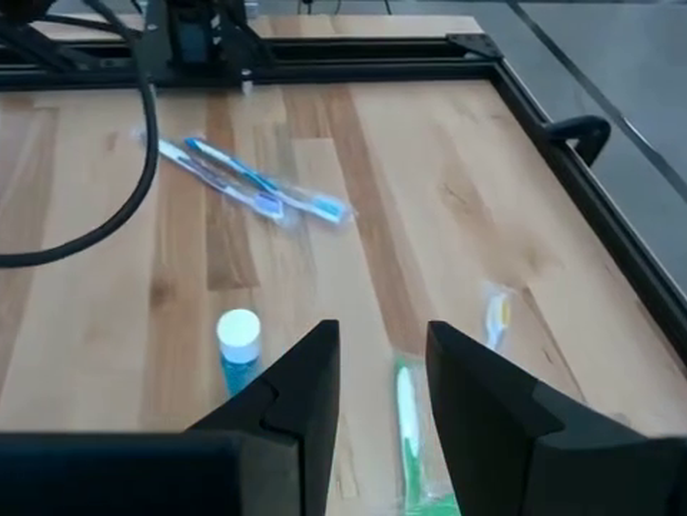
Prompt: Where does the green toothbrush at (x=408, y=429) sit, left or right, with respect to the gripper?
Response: right

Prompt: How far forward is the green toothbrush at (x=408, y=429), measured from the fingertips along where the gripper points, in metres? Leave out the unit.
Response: 0.147

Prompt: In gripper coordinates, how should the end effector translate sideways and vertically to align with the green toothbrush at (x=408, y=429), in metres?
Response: 0.034 right, 0.153 down

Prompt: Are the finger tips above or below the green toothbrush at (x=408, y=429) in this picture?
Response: above

